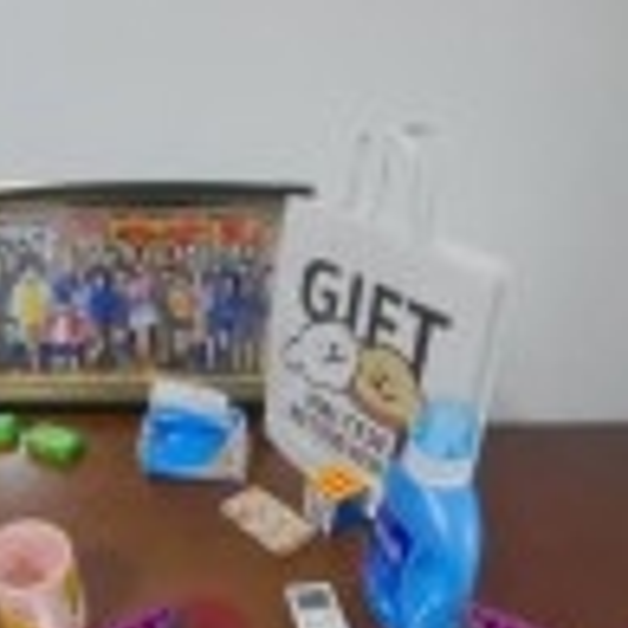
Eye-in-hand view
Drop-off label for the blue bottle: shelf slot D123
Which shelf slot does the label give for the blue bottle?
The label gives shelf slot D123 for the blue bottle.
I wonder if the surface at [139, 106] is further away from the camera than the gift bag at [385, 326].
Yep.
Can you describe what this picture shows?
A brown table against a pale wall holds a white paper bag, a framed group picture, a blue bottle, a tissue pack, a puzzle cube, a pink cup and a few other small items.
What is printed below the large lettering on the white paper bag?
It has two cartoon animal faces, one white and one tan, with smaller dark text under them.
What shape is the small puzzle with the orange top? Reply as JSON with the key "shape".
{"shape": "cube"}
